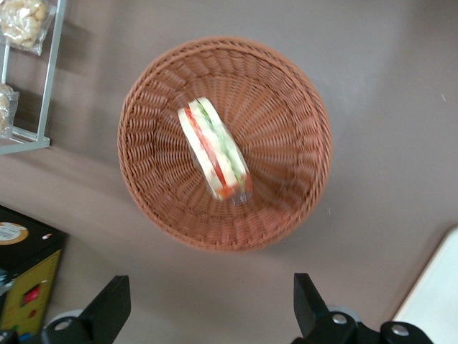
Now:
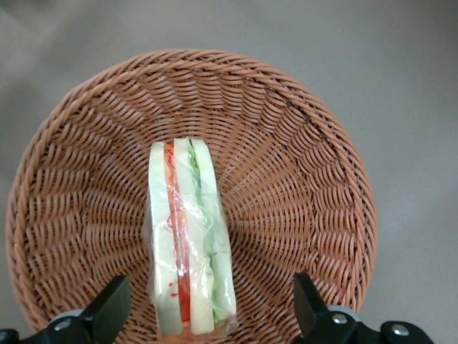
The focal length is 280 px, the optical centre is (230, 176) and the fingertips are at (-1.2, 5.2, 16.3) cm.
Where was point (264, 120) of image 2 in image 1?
[261, 76]
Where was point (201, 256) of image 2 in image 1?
[221, 154]
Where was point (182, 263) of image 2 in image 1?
[213, 160]
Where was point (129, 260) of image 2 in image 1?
[185, 171]
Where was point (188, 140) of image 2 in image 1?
[197, 101]
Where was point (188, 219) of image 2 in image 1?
[210, 141]
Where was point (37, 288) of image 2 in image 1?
[137, 183]
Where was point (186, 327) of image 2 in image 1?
[224, 186]
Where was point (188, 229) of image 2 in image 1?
[211, 145]
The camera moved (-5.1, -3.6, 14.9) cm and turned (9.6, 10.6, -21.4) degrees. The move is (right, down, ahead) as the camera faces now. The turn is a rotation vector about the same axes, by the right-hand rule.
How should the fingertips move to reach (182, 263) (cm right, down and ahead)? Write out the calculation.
Match in image 1: (213, 160)
Lens distortion: small
With the camera's turn undone = (213, 160) rotated by (-9.6, -10.6, 21.4) degrees = (159, 191)
Shift in y = 191 - 263 = -72 px
Pixels from centre = 191 - 176 = 15 px
Depth = (focal length × move down - pixels from centre × move ahead) / shift = (280 × (-3.6) - 15 × 14.9) / (-72) = (-1008 - 223.5) / (-72) = -1231.5 / (-72) = 17.1 cm
Right of the camera = (x - centre x) × depth / focal length = (182 - 230) × 17.1 / 280 = -2.9 cm
Down from the camera = (y - centre y) × depth / focal length = (263 - 176) × 17.1 / 280 = 5.3 cm
Offset = (right, down, depth) - fingertips = (-2.9, 5.3, 17.1) - (-1.2, 5.2, 16.3) = (-1.7, 0.1, 0.8) cm
Would closing now pinch that exact spot? maybe
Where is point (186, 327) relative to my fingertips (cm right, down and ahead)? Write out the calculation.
Match in image 1: (224, 186)
Lens distortion: small
With the camera's turn undone = (224, 186) rotated by (-9.6, -10.6, 21.4) degrees = (159, 221)
Shift in y = 221 - 327 = -106 px
Pixels from centre = 221 - 176 = 45 px
Depth = (focal length × move down - pixels from centre × move ahead) / shift = (280 × (-3.6) - 45 × 14.9) / (-106) = (-1008 - 670.5) / (-106) = -1678.5 / (-106) = 15.8 cm
Right of the camera = (x - centre x) × depth / focal length = (186 - 230) × 15.8 / 280 = -2.5 cm
Down from the camera = (y - centre y) × depth / focal length = (327 - 176) × 15.8 / 280 = 8.5 cm
Offset = (right, down, depth) - fingertips = (-2.5, 8.5, 15.8) - (-1.2, 5.2, 16.3) = (-1.3, 3.3, -0.5) cm
Would closing now pinch that exact spot? no
